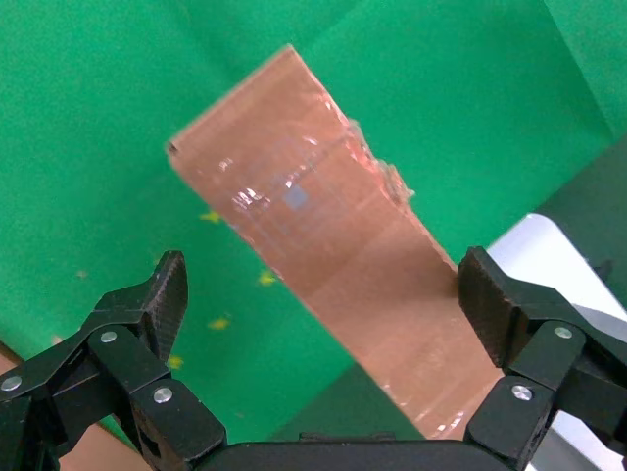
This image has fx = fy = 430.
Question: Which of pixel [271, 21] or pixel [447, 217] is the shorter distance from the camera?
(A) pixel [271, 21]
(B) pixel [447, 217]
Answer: (A)

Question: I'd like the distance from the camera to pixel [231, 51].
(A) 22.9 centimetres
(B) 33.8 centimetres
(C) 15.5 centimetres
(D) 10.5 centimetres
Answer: (B)

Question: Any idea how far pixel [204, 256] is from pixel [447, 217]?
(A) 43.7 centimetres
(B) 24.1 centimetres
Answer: (B)

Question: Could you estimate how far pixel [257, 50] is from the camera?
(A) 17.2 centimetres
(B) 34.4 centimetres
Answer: (B)

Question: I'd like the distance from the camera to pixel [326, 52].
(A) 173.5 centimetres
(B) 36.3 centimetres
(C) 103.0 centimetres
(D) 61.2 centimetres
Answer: (B)

